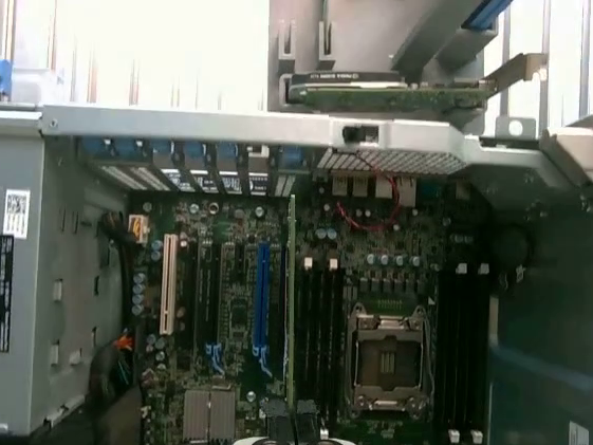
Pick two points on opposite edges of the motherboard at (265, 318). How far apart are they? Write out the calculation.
Physical size ~ 31.5 cm
Edges: (133, 315), (483, 323)
Size in the image = sqrt((483 - 133)**2 + (323 - 315)**2) = 350 px
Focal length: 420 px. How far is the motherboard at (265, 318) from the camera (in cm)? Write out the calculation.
Depth = focal length * physical size / size in the image = 420 * 31.5 / 350 = 37.8 cm
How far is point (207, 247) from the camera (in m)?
0.373
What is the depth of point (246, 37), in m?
0.394
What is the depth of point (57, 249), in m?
0.248
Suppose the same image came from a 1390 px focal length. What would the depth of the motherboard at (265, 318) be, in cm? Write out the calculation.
Depth = focal length * physical size / size in the image = 1390 * 31.5 / 350 = 125.1 cm
